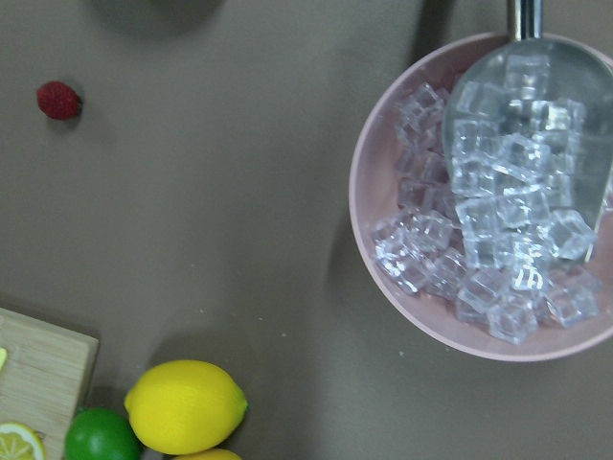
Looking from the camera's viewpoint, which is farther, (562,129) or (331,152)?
(331,152)

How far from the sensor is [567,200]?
0.921ft

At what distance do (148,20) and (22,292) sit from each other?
265mm

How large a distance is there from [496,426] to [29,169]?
17.98 inches

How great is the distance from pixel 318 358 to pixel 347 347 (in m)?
0.026

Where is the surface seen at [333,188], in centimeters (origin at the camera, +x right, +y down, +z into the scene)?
(2.2, -3.4, 37.3)

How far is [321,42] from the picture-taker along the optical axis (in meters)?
0.376

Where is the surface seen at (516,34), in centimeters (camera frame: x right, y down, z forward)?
(12.0, -11.2, 25.3)

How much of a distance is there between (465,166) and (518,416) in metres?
0.220

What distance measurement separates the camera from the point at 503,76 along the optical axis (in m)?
0.274

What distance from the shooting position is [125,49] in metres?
0.388

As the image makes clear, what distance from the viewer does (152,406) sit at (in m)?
0.320

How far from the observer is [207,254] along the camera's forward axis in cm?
38.1

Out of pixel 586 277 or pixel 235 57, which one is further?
pixel 235 57

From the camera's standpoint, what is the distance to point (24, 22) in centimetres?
39.5

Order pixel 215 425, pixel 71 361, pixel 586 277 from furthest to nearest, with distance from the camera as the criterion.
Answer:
pixel 71 361 → pixel 215 425 → pixel 586 277

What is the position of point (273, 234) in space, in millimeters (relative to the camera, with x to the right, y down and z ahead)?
(-29, 5, 377)

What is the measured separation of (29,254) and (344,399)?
0.303 meters

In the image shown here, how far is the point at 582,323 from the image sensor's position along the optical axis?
28.3 centimetres

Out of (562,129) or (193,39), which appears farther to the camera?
(193,39)

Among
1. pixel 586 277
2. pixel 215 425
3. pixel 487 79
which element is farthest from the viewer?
pixel 215 425

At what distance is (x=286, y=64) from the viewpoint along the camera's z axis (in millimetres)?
378

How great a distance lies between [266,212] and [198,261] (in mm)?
72
